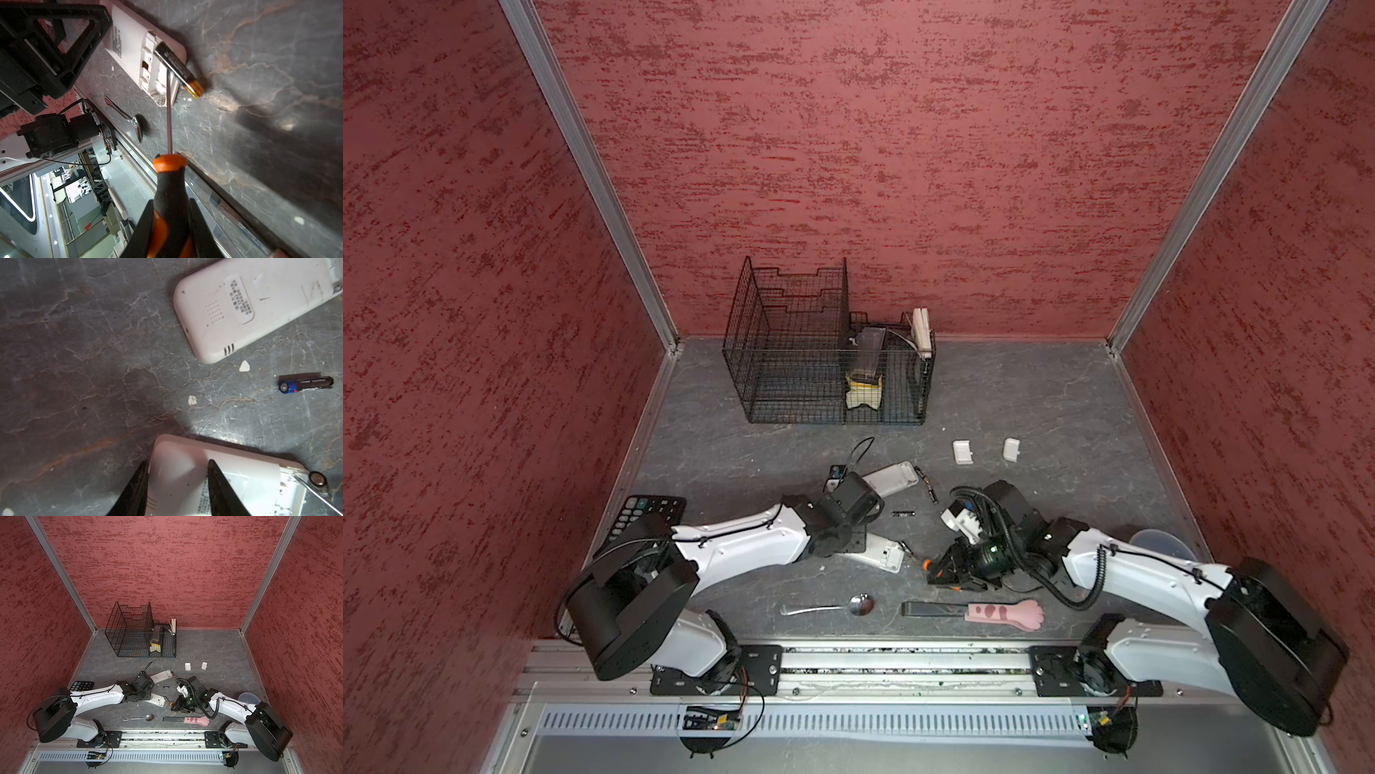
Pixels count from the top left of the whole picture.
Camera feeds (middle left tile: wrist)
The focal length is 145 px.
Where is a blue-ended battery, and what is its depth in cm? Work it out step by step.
Pixel: (305, 386)
Edge pixels: (278, 387), (333, 381)
Apparent size = √((333 - 278)² + (387 - 381)²) = 55 px
True size ≈ 4.4 cm
Distance from the camera = focal length · true size / apparent size = 145 · 4.4 / 55 = 11.6 cm
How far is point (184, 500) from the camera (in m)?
0.10
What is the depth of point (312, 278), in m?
0.10
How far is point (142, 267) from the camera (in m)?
0.10
